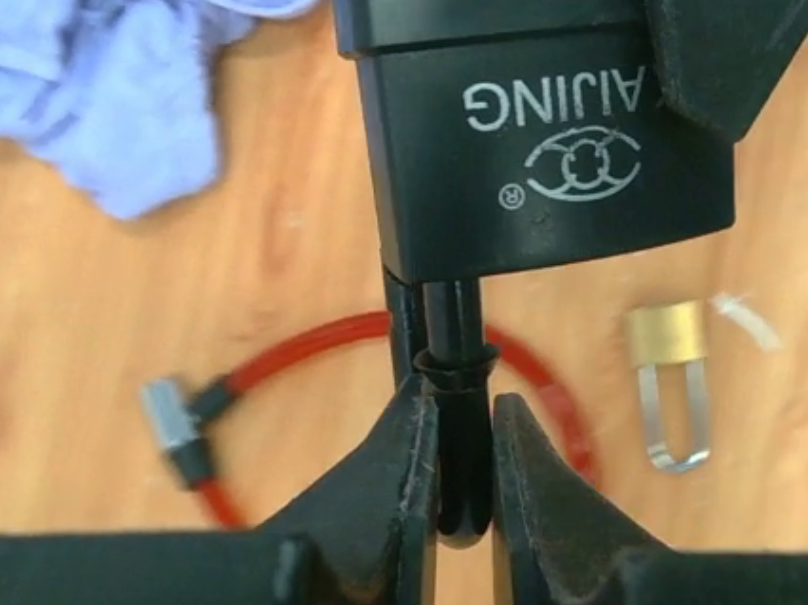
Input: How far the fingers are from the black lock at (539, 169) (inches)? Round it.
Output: 2
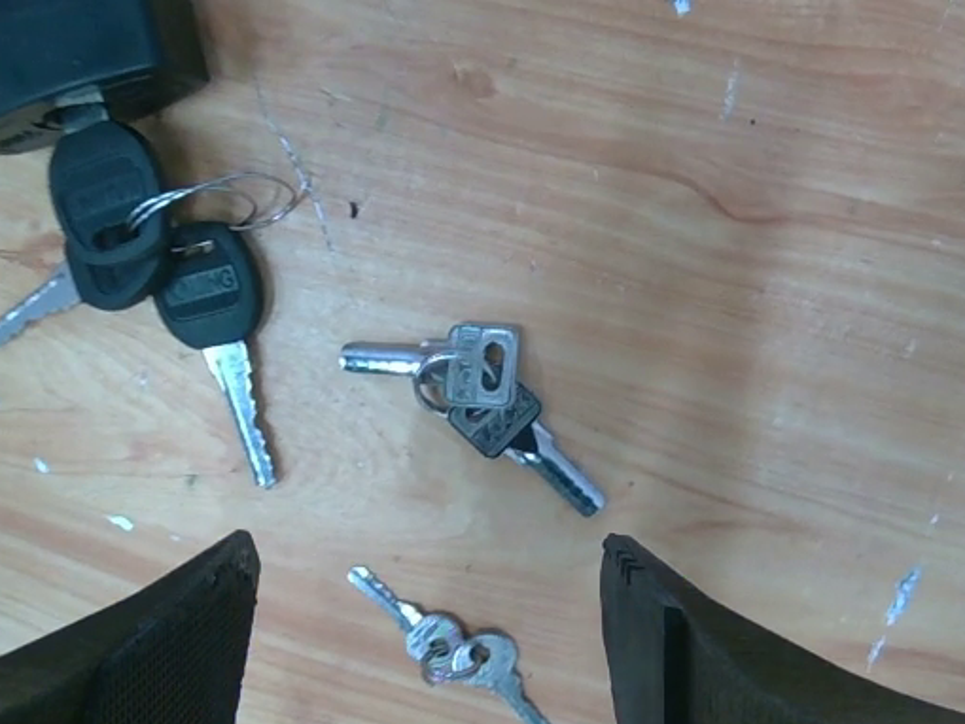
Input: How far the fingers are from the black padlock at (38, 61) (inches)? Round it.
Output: 5
